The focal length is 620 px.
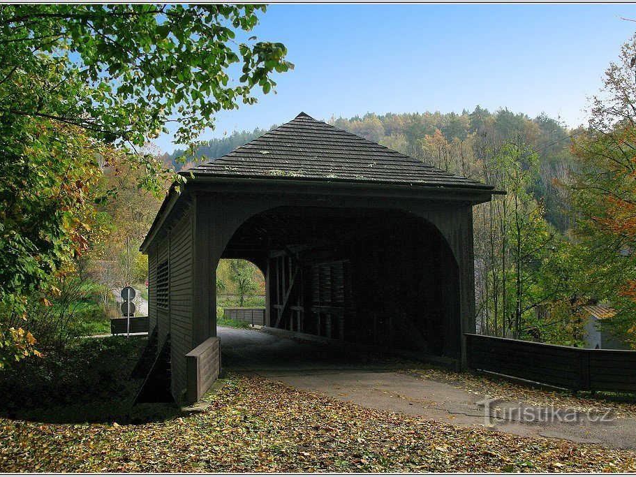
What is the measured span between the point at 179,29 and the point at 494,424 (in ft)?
16.9

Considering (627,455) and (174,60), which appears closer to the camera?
(627,455)

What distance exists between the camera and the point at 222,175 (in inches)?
377

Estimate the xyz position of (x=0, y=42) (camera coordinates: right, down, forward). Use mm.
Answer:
(-3451, -2124, 6737)

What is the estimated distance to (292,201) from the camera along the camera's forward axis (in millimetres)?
10341

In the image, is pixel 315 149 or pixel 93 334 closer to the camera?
pixel 315 149

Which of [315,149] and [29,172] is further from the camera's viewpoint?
[315,149]

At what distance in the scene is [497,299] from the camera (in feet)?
65.7

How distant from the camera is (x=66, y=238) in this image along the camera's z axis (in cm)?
840

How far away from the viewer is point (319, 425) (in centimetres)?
633

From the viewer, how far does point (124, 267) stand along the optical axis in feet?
155

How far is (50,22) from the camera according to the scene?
283 inches

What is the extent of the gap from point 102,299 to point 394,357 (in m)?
32.1

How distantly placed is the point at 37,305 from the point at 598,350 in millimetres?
12746

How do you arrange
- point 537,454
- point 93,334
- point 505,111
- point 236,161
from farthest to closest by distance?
point 505,111 → point 93,334 → point 236,161 → point 537,454

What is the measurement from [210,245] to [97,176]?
2956 mm

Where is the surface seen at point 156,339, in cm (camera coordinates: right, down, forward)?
(-525, 328, 2004)

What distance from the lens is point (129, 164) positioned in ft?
25.9

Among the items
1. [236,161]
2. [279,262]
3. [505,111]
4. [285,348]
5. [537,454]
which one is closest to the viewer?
[537,454]

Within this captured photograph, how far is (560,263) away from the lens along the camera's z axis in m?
17.6

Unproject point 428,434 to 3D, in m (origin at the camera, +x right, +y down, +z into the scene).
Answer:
(1.06, 1.88, 5.93)

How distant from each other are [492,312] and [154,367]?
14.0 metres

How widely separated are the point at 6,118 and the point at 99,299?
36.0 metres
